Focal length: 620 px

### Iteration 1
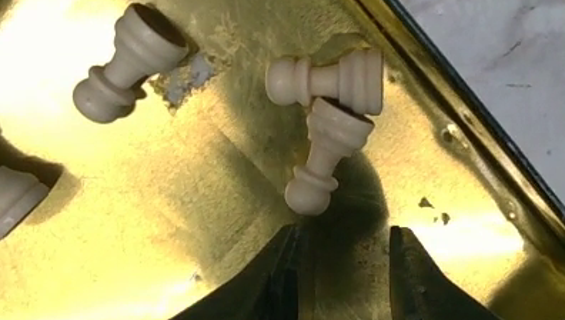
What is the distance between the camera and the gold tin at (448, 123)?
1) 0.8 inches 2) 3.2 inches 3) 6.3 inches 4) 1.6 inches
3
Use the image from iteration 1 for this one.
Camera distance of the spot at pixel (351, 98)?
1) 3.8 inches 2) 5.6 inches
2

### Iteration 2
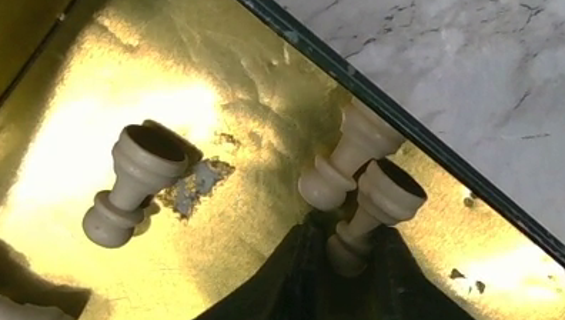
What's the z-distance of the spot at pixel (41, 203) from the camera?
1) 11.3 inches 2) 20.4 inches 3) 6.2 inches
3
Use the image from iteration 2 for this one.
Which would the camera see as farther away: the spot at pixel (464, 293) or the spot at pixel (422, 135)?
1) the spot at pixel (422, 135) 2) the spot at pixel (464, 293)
2
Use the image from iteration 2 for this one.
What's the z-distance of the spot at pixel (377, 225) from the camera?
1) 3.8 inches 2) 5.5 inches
2
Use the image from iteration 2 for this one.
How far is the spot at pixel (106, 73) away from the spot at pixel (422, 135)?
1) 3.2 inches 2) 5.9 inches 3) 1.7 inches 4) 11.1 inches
1
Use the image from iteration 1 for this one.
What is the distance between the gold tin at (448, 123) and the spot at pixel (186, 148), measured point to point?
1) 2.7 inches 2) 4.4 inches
1
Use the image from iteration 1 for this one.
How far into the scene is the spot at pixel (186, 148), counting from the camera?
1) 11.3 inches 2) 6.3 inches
2
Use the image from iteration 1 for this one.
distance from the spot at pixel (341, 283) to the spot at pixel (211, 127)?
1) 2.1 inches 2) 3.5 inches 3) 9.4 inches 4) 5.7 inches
1
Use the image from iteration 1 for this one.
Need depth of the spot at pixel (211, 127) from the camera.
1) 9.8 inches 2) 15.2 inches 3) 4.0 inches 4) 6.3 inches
4
